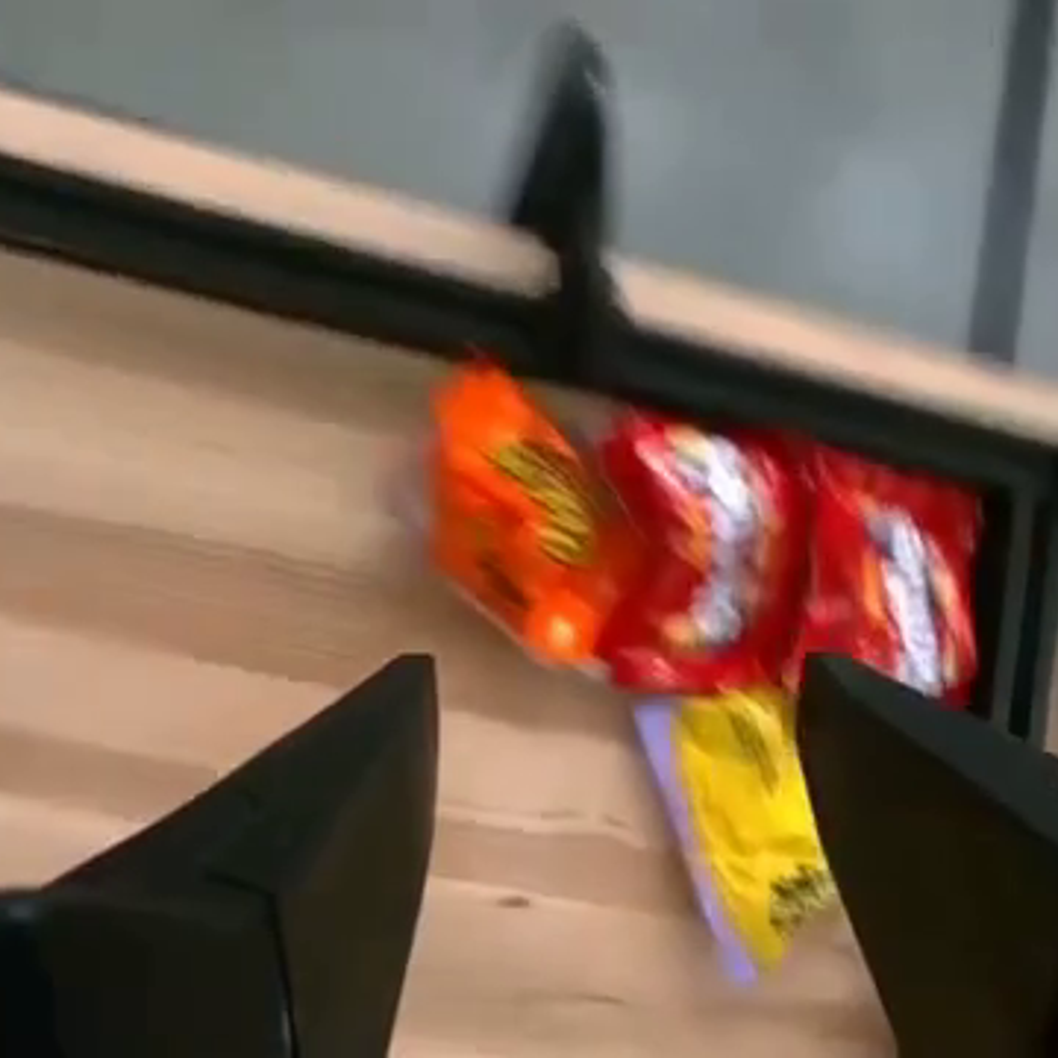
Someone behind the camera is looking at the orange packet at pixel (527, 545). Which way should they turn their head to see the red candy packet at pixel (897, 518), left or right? Right.
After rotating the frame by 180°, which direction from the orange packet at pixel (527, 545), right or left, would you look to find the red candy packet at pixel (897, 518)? Left.
